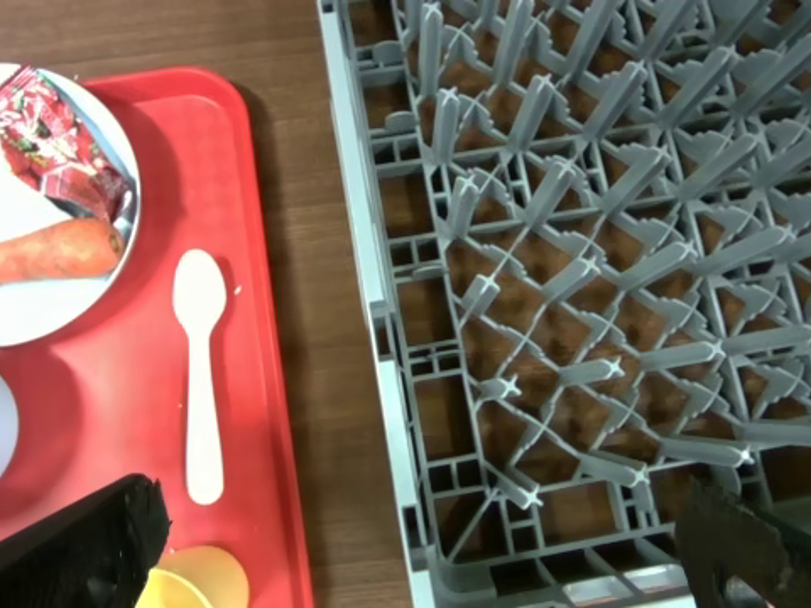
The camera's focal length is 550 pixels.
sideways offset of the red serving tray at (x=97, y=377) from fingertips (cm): 20.9 to the left
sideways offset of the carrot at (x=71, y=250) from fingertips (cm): 20.9 to the left
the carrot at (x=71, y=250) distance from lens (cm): 32.8
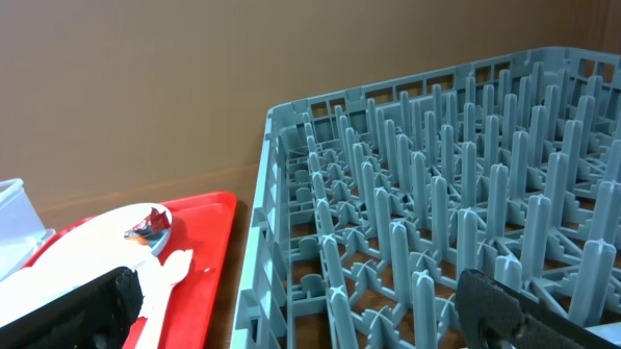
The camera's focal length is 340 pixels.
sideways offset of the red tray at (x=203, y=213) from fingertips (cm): 14.3 to the left
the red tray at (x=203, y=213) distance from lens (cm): 50.9
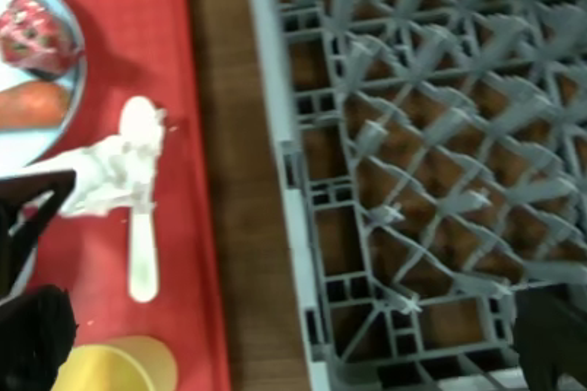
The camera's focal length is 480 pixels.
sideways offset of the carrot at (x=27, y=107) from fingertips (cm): 20.1 to the left
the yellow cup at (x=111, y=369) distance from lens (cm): 34.7
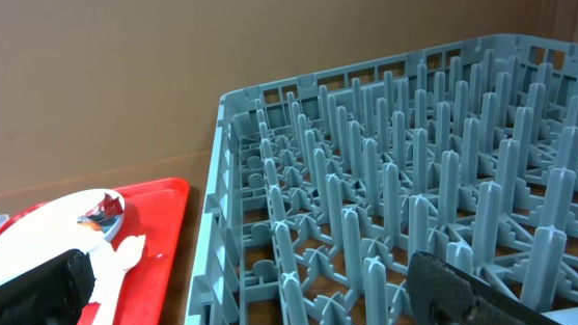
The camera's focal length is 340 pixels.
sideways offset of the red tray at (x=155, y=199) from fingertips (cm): 14.3 to the left
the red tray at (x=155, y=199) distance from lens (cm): 50.9
